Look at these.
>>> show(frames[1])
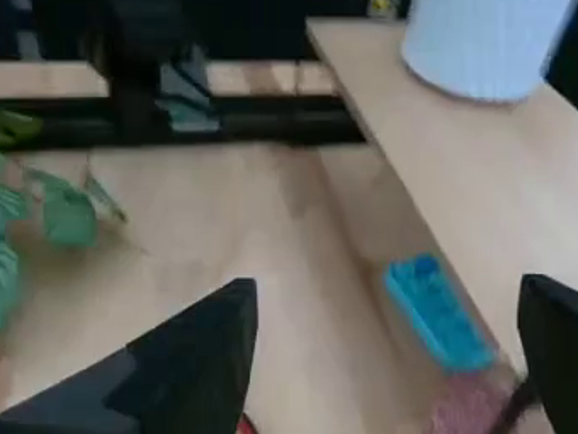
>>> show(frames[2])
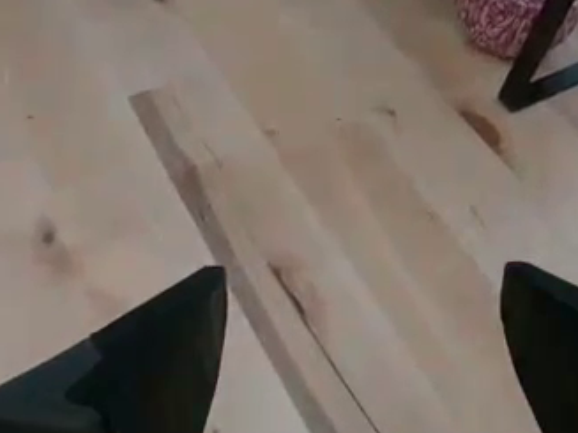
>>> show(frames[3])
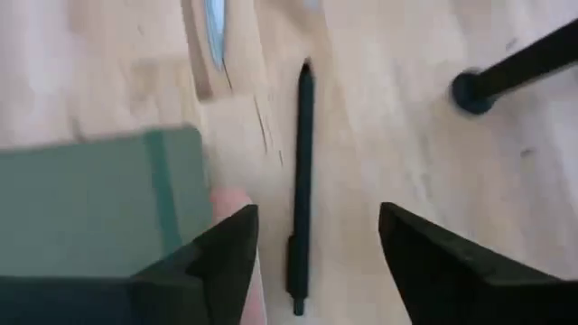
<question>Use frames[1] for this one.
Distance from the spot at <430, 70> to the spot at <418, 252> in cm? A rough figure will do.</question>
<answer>The distance of the spot at <418, 252> from the spot at <430, 70> is about 17 centimetres.</answer>
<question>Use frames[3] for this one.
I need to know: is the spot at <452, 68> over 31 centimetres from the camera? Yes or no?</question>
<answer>No.</answer>
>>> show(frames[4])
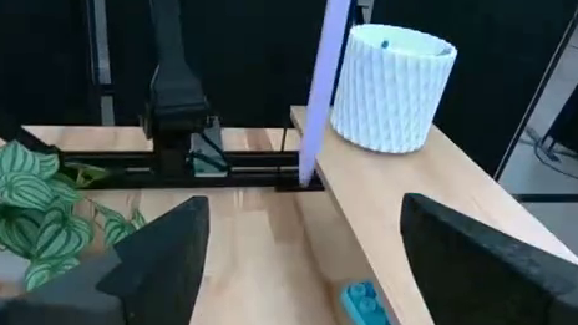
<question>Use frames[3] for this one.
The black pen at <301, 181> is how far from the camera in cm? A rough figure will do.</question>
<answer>The black pen at <301, 181> has a depth from the camera of 17 centimetres.</answer>
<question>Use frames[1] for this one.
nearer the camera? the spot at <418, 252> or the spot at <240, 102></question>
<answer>Between the spot at <418, 252> and the spot at <240, 102>, the one more in the foreground is the spot at <418, 252>.</answer>
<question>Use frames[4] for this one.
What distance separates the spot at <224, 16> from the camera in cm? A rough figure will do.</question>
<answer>The estimated depth of the spot at <224, 16> from the camera is 127 centimetres.</answer>
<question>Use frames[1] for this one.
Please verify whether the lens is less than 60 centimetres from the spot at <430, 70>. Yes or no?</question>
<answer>Yes.</answer>
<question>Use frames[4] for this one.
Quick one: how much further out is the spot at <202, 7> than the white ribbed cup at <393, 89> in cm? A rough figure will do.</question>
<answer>The additional distance from the camera to the spot at <202, 7>, beyond the white ribbed cup at <393, 89>, is 80 centimetres.</answer>
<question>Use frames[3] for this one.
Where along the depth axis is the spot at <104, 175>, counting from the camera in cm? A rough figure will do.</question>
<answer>The spot at <104, 175> has a depth from the camera of 14 centimetres.</answer>
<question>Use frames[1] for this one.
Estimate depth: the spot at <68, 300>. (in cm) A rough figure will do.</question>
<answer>From the lens, the spot at <68, 300> is about 44 centimetres away.</answer>
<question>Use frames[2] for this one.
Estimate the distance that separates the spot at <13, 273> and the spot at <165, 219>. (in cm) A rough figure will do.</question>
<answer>From the spot at <13, 273> to the spot at <165, 219> it is 6 centimetres.</answer>
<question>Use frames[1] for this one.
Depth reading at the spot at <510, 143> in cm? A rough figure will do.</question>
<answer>As far as I can tell, the spot at <510, 143> is 40 centimetres from the camera.</answer>
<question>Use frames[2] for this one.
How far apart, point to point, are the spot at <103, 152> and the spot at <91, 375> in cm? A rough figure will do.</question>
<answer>The direct distance between the spot at <103, 152> and the spot at <91, 375> works out to 19 centimetres.</answer>
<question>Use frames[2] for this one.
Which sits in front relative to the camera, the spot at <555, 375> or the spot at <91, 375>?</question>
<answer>Of the spot at <555, 375> and the spot at <91, 375>, the lower depth value goes to the spot at <91, 375>.</answer>
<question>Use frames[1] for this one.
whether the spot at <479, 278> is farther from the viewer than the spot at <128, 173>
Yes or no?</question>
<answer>No.</answer>
